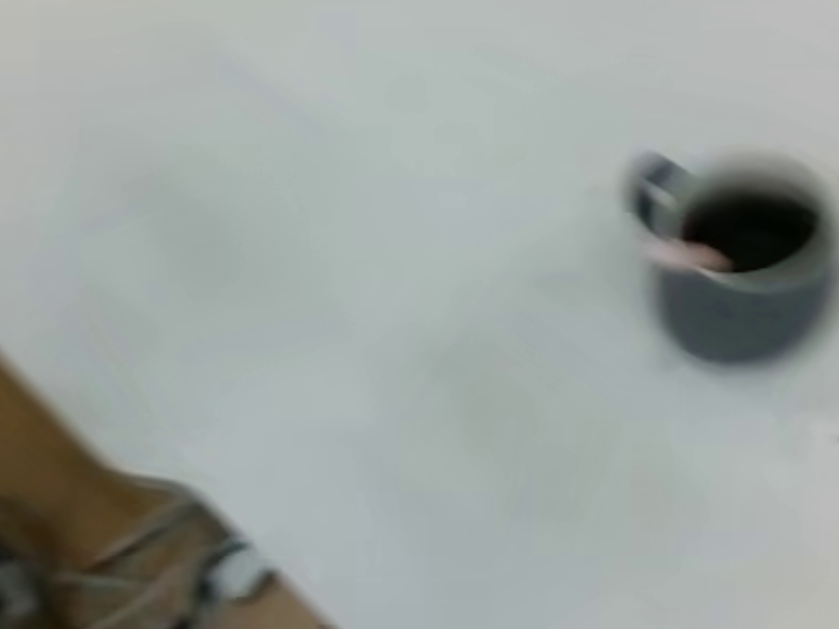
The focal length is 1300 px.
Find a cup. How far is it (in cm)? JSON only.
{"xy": [745, 245], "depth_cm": 61.0}
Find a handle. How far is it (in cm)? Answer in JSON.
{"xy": [653, 181], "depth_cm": 65.2}
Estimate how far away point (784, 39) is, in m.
0.729
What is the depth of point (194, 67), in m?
0.821
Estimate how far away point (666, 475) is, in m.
0.611
